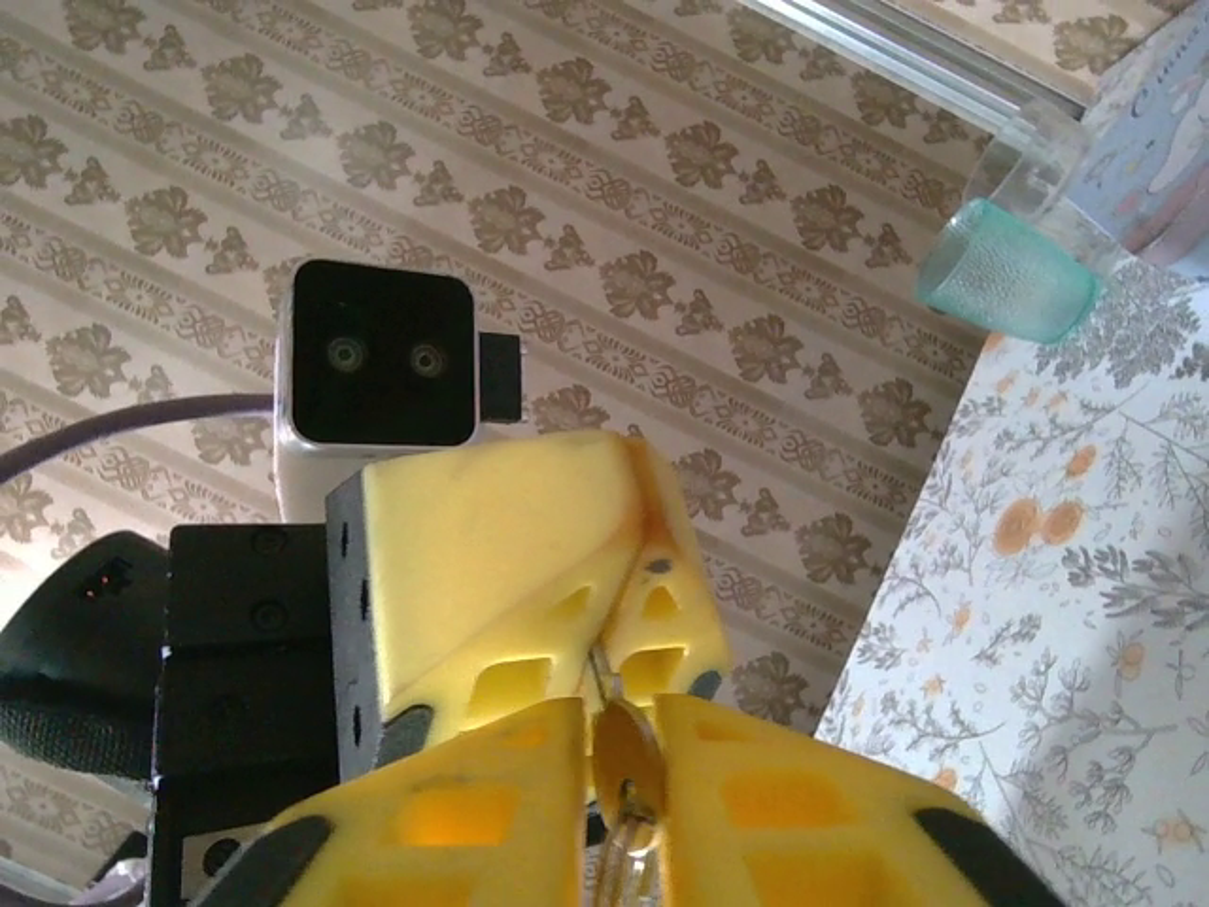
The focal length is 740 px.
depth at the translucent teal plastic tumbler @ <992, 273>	47.8 centimetres
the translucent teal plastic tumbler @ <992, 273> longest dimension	11.2 centimetres
